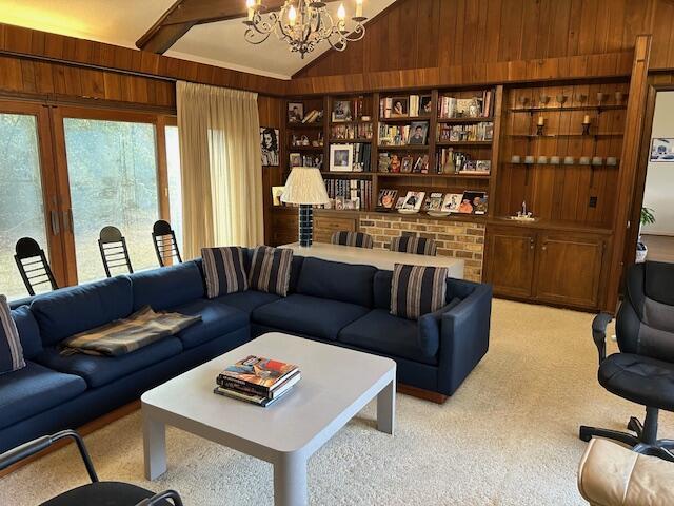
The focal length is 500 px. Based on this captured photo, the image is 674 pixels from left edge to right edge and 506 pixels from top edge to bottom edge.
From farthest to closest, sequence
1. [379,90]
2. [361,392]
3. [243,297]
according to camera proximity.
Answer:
[379,90] → [243,297] → [361,392]

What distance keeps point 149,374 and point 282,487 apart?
1.42m

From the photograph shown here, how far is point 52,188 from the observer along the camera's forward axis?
14.1 feet

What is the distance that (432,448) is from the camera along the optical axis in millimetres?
2641

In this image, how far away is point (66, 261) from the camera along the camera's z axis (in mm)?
4477

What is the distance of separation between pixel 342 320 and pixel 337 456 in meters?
1.14

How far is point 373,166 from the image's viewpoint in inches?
240

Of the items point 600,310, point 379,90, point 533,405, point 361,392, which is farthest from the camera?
point 379,90

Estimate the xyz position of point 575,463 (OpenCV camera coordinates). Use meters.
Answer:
(1.21, 1.06, 2.53)

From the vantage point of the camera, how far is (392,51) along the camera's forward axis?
605cm

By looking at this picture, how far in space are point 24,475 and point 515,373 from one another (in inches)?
118

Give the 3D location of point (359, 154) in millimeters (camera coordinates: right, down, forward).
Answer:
(282, -1228, 6223)

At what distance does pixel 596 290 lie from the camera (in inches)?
189

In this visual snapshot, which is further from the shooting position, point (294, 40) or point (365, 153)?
point (365, 153)

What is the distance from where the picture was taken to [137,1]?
4277 mm

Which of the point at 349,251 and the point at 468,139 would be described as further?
the point at 468,139

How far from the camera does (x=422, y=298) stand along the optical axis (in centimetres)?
347

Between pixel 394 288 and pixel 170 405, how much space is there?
183 centimetres

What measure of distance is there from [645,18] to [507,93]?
53.6 inches

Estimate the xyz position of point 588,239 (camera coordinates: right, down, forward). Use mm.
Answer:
(2410, -126, 4789)

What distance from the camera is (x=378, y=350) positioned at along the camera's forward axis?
325 cm

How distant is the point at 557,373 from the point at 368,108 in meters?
3.96

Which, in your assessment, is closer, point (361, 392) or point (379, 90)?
point (361, 392)
